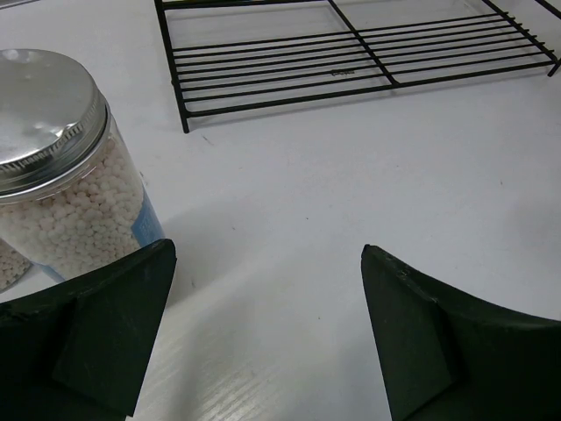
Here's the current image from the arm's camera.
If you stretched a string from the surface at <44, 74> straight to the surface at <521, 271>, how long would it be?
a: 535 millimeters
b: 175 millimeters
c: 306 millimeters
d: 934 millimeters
c
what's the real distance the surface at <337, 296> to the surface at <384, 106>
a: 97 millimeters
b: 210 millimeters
b
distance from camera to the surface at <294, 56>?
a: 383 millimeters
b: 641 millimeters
a
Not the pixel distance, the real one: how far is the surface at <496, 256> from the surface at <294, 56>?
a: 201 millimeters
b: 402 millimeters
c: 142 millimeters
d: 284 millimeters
d
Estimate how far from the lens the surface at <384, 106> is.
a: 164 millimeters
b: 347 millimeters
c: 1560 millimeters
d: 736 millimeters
b
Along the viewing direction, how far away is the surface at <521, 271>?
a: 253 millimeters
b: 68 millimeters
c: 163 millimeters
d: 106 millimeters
a
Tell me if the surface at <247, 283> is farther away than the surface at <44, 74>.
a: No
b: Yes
b
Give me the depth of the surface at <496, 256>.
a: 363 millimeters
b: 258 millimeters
b
